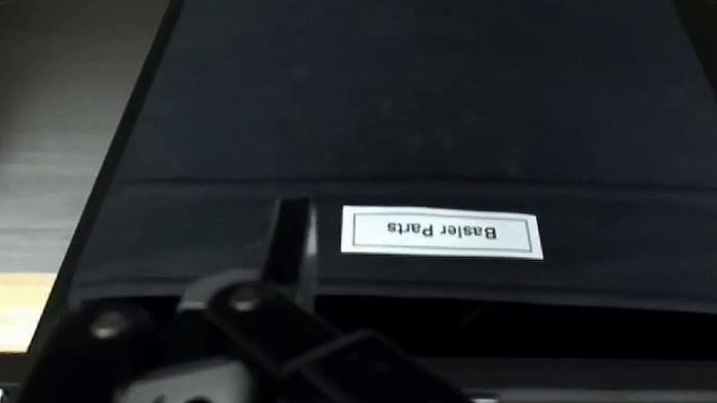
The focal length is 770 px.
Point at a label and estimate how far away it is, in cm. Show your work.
Location: (415, 232)
Endpoints: (343, 229), (538, 235)
Apparent size = sqrt((538 - 343)^2 + (235 - 229)^2) = 195 px
Actual size ≈ 8.9 cm
Depth = focal length * actual size / apparent size = 770 * 8.9 / 195 = 35.1 cm
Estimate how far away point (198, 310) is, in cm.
11.9
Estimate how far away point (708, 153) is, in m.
0.401
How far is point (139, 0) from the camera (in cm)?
59.1
